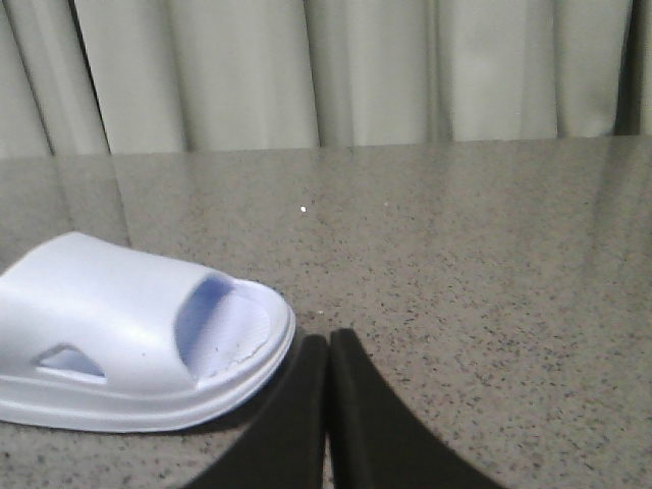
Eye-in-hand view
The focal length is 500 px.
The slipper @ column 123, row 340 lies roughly 5.0 in from the fingertips.
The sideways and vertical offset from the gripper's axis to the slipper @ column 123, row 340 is 3.3 in to the left and 1.7 in down.
